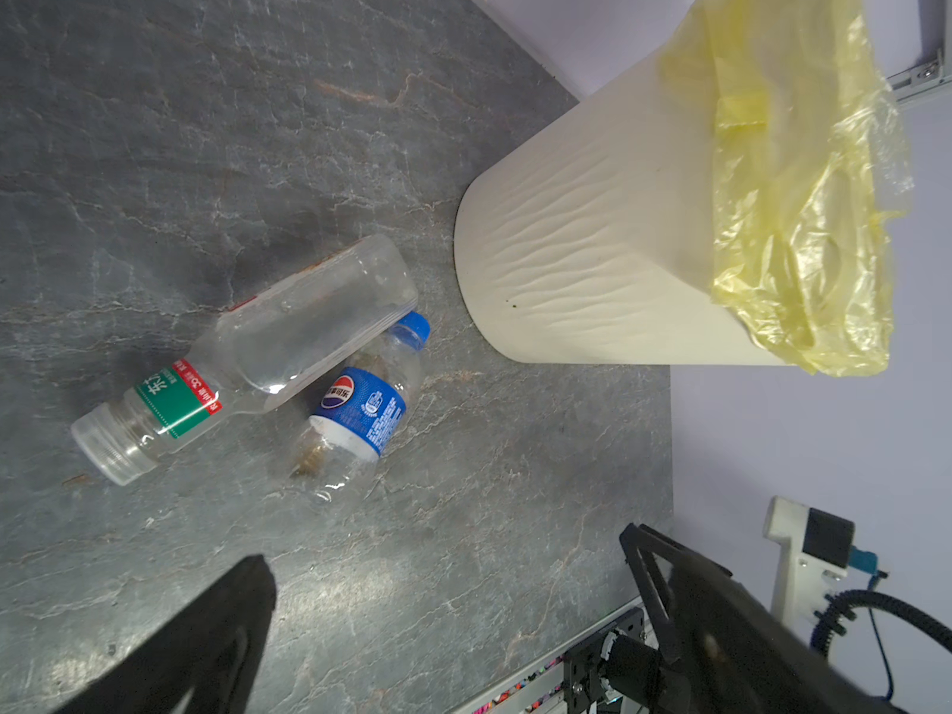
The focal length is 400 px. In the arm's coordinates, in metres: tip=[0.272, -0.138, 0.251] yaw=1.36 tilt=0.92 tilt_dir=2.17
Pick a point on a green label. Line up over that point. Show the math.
Green label: at (176, 395)
Where the gripper would land: (219, 476)
Gap right in the picture ≈ -0.034 m
Gap up in the picture ≈ 0.048 m
Picture right, in the arm's axes = (cos(yaw), sin(yaw)) = (cos(1.36), sin(1.36)) = (0.209, 0.978)
Picture up, in the arm's axes = (-sin(yaw), cos(yaw)) = (-0.978, 0.209)
Move = gap right × picture right + gap up × picture up = -0.034 × (0.209, 0.978) + 0.048 × (-0.978, 0.209) = (-0.054, -0.023) m
Goal = tip + move = (0.272, -0.138) + (-0.054, -0.023) = (0.218, -0.161) m
Length of the move = √((-0.054)² + (-0.023)²) = 0.059 m
Lined up to begin with (within 0.02 m)? 0.059 ≥ 0.02, so no
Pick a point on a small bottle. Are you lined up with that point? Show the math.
Small bottle: at (359, 412)
Where the gripper would land: (219, 476)
Gap right in the picture ≈ 0.069 m
Gap up in the picture ≈ 0.039 m
Picture right, in the arm's axes = (cos(yaw), sin(yaw)) = (cos(1.36), sin(1.36)) = (0.209, 0.978)
Picture up, in the arm's axes = (-sin(yaw), cos(yaw)) = (-0.978, 0.209)
Move = gap right × picture right + gap up × picture up = 0.069 × (0.209, 0.978) + 0.039 × (-0.978, 0.209) = (-0.024, 0.076) m
Goal = tip + move = (0.272, -0.138) + (-0.024, 0.076) = (0.248, -0.062) m
Length of the move = √((-0.024)² + 0.076²) = 0.080 m
Lined up (within 0.02 m)? 0.080 ≥ 0.02, so no
